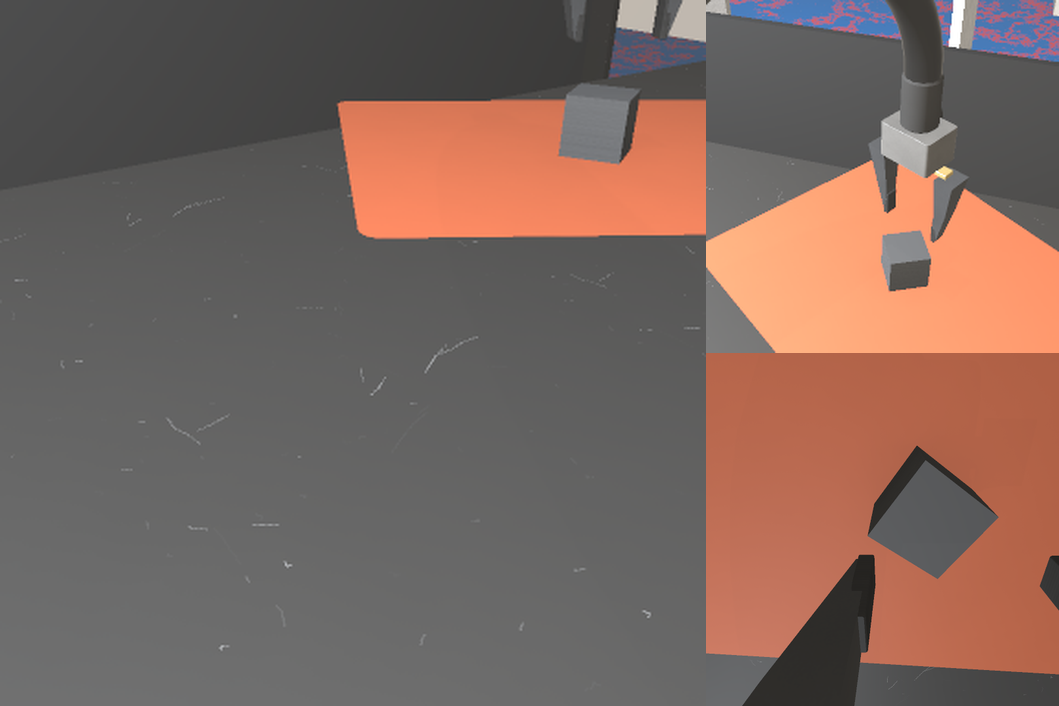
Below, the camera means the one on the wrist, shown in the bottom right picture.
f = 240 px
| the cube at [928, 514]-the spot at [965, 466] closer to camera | The cube at [928, 514] |
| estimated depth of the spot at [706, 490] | 21.0 centimetres |
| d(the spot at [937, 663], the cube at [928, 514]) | 23.4 centimetres |
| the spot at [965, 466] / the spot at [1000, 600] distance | 15.1 centimetres |
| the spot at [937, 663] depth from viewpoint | 29.8 centimetres |
